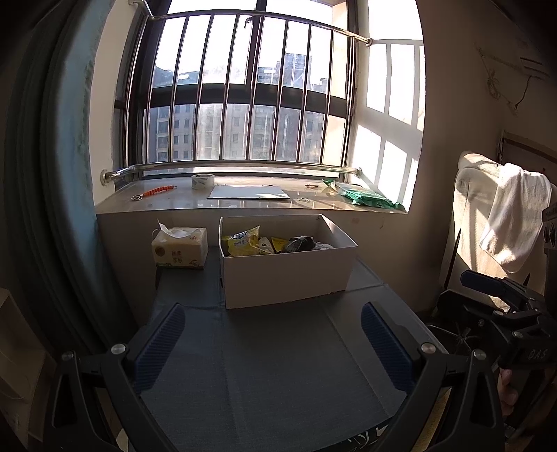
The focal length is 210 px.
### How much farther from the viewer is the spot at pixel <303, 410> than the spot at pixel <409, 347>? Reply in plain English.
Depth difference is 16.1 cm.

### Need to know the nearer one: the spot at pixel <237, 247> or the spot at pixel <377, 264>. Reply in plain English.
Closer: the spot at pixel <237, 247>

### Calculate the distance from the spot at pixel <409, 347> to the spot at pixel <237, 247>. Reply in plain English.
It's about 40.4 cm.

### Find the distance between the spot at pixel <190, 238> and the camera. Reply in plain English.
49.1 cm from the camera.

